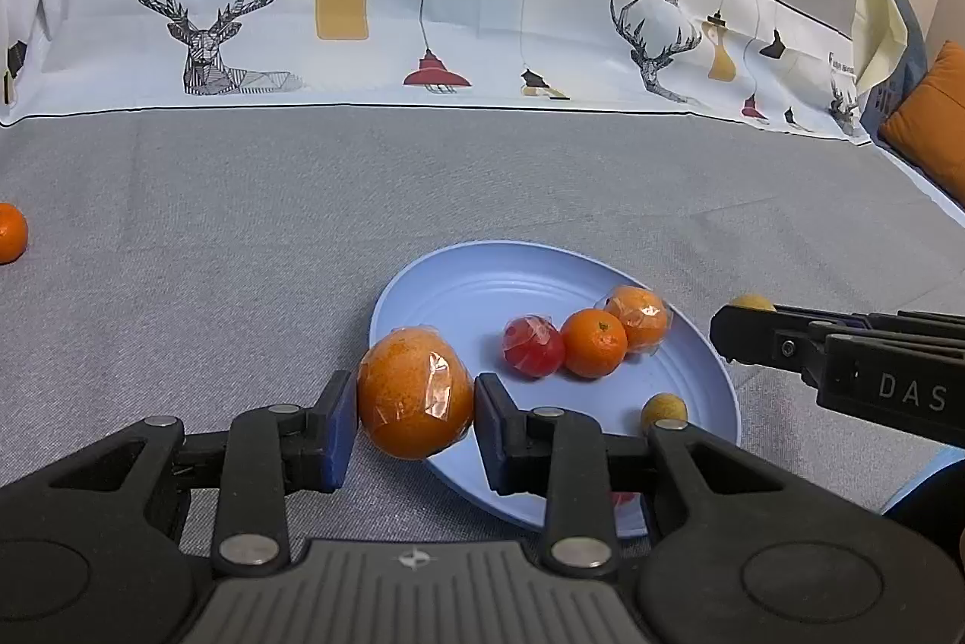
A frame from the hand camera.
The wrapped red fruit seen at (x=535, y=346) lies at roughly 11.0 inches from the camera.
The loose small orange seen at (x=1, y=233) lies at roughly 10.5 inches from the camera.
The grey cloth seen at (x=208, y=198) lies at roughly 14.6 inches from the camera.
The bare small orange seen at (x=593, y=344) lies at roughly 11.1 inches from the camera.
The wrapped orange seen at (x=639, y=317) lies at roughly 11.9 inches from the camera.
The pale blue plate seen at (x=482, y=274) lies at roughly 13.3 inches from the camera.
